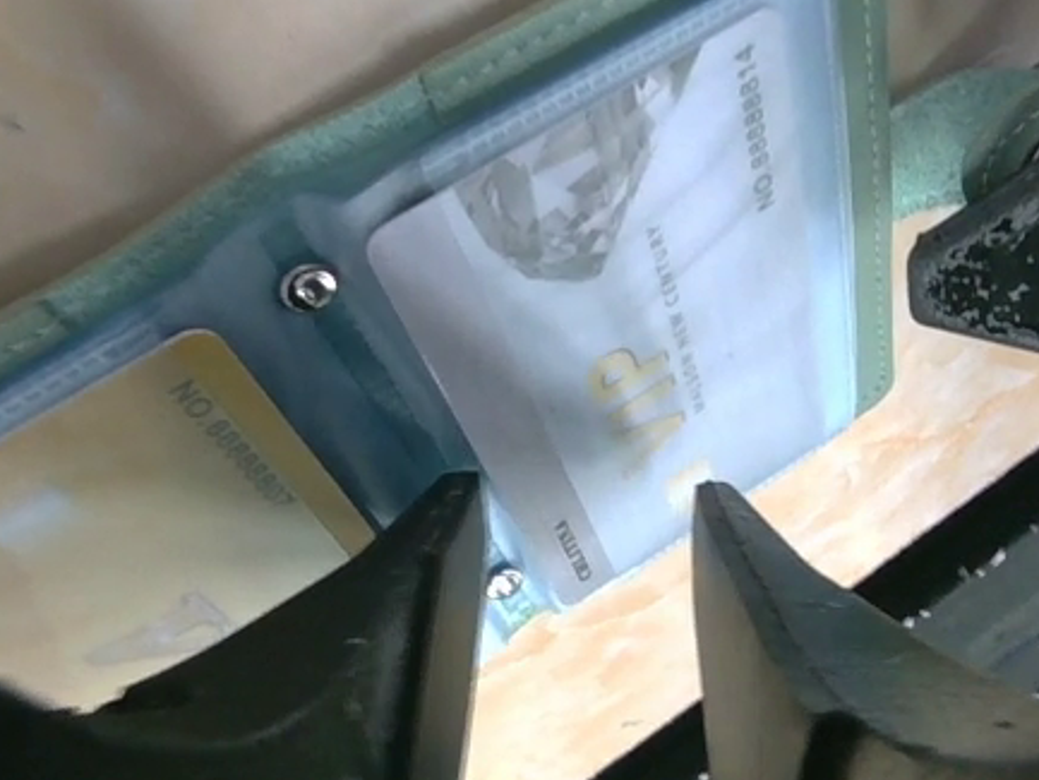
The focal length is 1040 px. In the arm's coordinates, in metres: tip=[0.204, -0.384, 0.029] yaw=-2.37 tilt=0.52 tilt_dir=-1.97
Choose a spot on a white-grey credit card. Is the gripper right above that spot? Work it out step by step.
White-grey credit card: pixel (617, 279)
Spot straight below the gripper: (569, 493)
Offset right in the image ~ 0.006 m
Offset up in the image ~ 0.036 m
Image right, in the arm's axes = (cos(yaw), sin(yaw)) = (cos(-2.37), sin(-2.37)) = (-0.717, -0.697)
Image up, in the arm's axes = (-sin(yaw), cos(yaw)) = (0.697, -0.717)
Move = offset right * image right + offset up * image up = 0.006 * (-0.717, -0.697) + 0.036 * (0.697, -0.717) = (0.021, -0.030) m
Goal = tip + move = (0.204, -0.384) + (0.021, -0.030) = (0.225, -0.414) m
Distance to move = sqrt(0.021**2 + (-0.030)**2) = 0.037 m
Lined up (within 0.02 m)? 0.037 >= 0.02, so no
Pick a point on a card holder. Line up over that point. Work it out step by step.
Card holder: pixel (349, 176)
Spot straight below the gripper: (569, 493)
Offset right in the image ~ -0.025 m
Offset up in the image ~ 0.058 m
Image right, in the arm's axes = (cos(yaw), sin(yaw)) = (cos(-2.37), sin(-2.37)) = (-0.717, -0.697)
Image up, in the arm's axes = (-sin(yaw), cos(yaw)) = (0.697, -0.717)
Move = offset right * image right + offset up * image up = -0.025 * (-0.717, -0.697) + 0.058 * (0.697, -0.717) = (0.058, -0.024) m
Goal = tip + move = (0.204, -0.384) + (0.058, -0.024) = (0.262, -0.408) m
Distance to move = sqrt(0.058**2 + (-0.024)**2) = 0.063 m
Lined up before the move (within 0.02 m)? 0.063 >= 0.02, so no
